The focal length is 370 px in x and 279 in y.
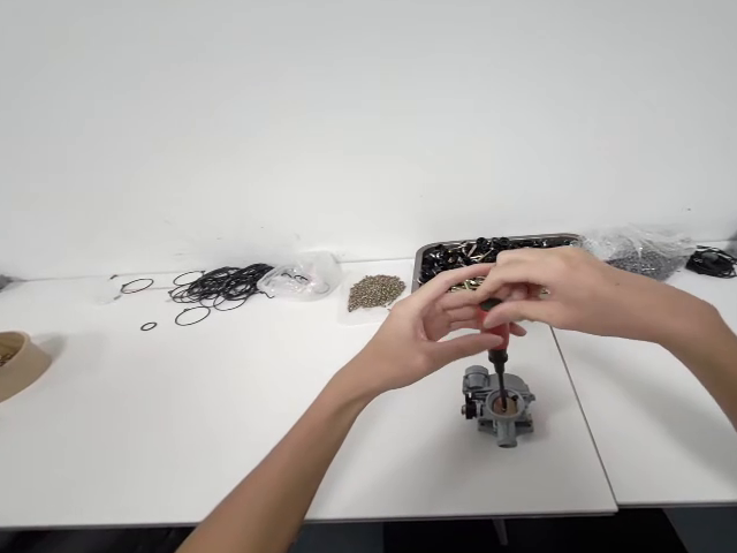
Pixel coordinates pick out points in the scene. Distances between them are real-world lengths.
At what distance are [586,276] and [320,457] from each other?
0.797 ft

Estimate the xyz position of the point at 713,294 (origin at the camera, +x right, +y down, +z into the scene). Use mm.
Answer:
(532, 41, 474)

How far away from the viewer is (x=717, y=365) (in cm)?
17.8

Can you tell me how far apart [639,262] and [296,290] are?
0.568 meters

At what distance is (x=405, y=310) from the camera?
0.263 metres

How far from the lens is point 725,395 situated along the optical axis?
19.2 cm

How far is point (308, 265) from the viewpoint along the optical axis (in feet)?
2.323

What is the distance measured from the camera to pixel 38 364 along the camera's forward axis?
26.70 inches

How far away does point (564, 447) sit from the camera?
357mm

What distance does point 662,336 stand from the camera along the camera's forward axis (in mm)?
182

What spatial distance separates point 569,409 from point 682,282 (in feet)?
1.179

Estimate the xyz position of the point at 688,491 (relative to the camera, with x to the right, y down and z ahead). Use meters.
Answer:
(0.280, 0.252, 0.288)

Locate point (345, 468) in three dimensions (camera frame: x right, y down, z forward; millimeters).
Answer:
(-19, 256, 405)

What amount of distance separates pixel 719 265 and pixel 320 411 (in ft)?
2.198

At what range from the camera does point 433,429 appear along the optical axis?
1.335ft

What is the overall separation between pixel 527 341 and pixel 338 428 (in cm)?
31.1

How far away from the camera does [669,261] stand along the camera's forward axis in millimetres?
486

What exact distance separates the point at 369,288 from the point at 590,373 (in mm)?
384
